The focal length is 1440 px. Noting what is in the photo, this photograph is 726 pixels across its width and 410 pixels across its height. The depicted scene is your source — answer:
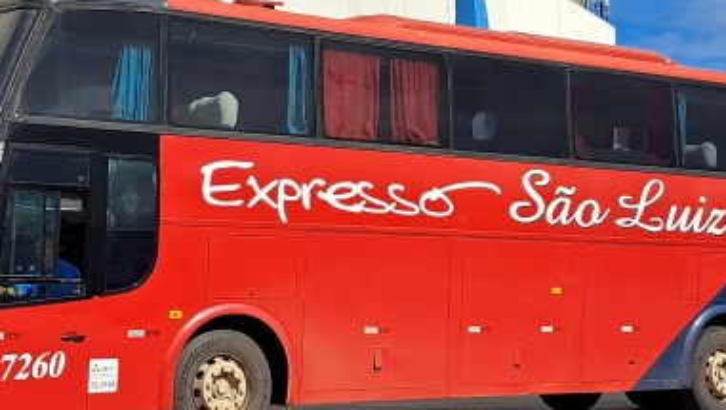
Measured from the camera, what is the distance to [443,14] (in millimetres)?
48929

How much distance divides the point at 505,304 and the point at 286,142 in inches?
126

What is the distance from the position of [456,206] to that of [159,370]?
3693mm

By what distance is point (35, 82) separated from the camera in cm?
1164

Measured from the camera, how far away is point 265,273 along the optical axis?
1297 cm

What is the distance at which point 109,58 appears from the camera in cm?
1207

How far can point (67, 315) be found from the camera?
1167 cm

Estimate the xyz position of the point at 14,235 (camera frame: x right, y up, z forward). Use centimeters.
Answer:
(-275, -24, 1142)

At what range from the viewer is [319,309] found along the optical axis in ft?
43.7

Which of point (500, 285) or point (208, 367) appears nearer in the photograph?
point (208, 367)

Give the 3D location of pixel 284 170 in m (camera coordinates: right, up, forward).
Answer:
(-0.71, 0.31, 13.04)

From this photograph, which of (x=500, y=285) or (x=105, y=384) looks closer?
(x=105, y=384)

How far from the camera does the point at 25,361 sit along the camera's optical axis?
37.4 ft

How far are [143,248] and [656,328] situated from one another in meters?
6.50

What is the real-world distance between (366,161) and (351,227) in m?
0.65

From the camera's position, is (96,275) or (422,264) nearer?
(96,275)

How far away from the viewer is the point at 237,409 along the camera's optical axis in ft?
41.5

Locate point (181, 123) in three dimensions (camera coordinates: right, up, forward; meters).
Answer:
(-1.56, 0.71, 12.45)

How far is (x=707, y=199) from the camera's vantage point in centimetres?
1643

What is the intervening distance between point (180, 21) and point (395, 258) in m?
3.17

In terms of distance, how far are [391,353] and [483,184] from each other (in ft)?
6.57
